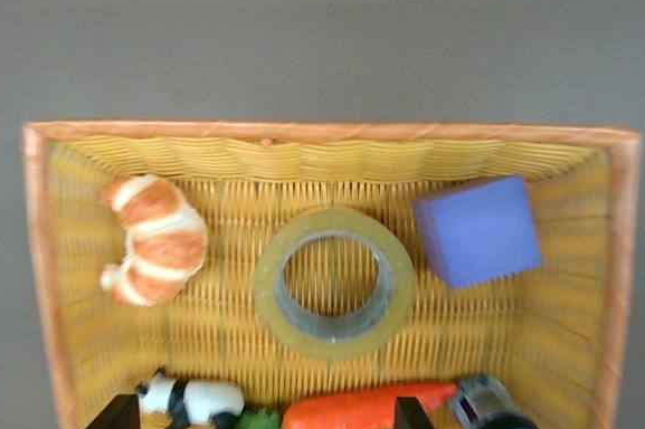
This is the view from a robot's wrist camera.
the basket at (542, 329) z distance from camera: 33.3 cm
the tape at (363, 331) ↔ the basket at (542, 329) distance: 14.2 cm
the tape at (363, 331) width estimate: 11.2 cm
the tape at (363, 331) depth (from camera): 31.7 cm
